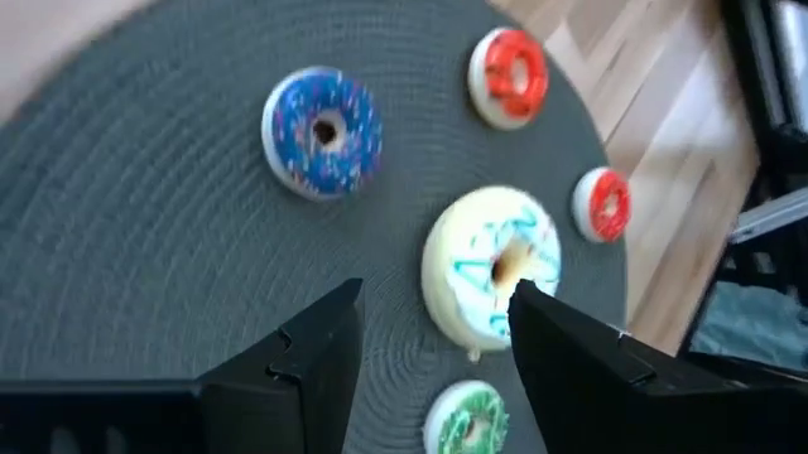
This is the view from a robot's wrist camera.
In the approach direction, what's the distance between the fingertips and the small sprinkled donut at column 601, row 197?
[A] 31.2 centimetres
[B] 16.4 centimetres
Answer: B
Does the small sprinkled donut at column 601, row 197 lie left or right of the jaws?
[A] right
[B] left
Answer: A
